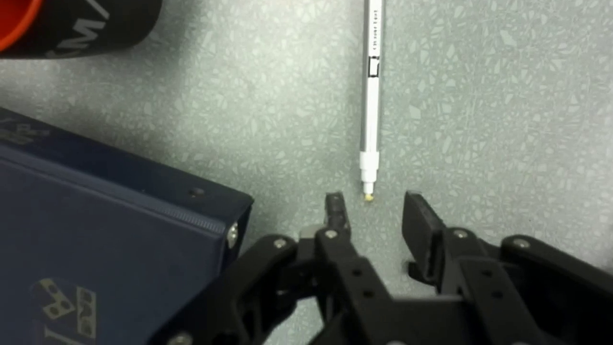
> At what distance from the camera does point (69, 199) appear?
a. 0.165 metres
b. 0.335 metres
a
> At what distance from the camera does point (411, 214) appear?
a. 0.066 metres
b. 0.159 metres
c. 0.102 metres
b
> At what distance from the camera does point (441, 31) appear?
a. 0.119 metres
b. 0.184 metres
b
